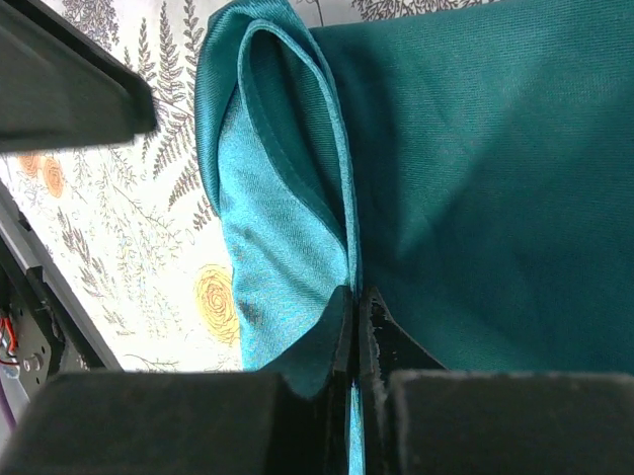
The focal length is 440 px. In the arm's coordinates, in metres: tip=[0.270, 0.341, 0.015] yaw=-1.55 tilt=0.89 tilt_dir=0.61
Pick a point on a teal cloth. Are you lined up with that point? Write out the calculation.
Teal cloth: pixel (536, 128)
Going straight down, the gripper lands at: (368, 290)
Error right in the picture ≈ 0.054 m
Error up in the picture ≈ 0.053 m
Picture right, in the arm's axes = (cos(yaw), sin(yaw)) = (cos(-1.55), sin(-1.55)) = (0.021, -1.000)
Picture up, in the arm's axes = (-sin(yaw), cos(yaw)) = (1.000, 0.021)
Move = error right × picture right + error up × picture up = 0.054 × (0.021, -1.000) + 0.053 × (1.000, 0.021) = (0.054, -0.053) m
New position = tip + move = (0.270, 0.341) + (0.054, -0.053) = (0.324, 0.288) m
Distance to move = √(0.054² + (-0.053)²) = 0.076 m
Lined up (within 0.02 m)? 0.076 ≥ 0.02, so no
